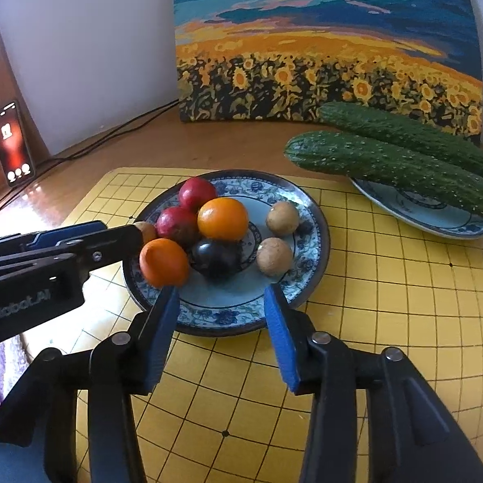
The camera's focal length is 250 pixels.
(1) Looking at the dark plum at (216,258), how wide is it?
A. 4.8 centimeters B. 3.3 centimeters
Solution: B
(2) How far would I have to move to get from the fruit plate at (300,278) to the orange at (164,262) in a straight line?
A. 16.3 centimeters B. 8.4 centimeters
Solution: B
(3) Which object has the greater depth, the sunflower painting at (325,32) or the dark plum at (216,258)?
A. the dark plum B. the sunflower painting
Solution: B
